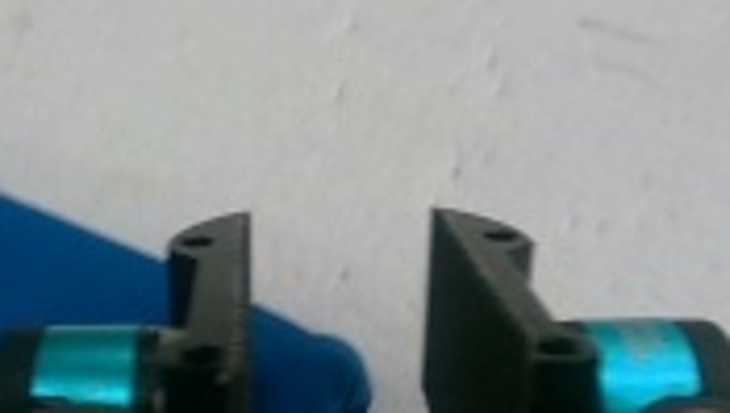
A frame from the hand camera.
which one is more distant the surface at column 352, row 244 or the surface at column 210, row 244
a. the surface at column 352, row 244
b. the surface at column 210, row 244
a. the surface at column 352, row 244

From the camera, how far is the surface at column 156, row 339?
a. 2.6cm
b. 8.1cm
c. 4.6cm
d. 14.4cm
b. 8.1cm

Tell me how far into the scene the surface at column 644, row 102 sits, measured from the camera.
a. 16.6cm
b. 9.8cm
a. 16.6cm

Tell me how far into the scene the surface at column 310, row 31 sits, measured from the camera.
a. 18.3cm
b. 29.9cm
a. 18.3cm

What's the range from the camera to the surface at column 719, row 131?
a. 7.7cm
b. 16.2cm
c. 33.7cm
b. 16.2cm

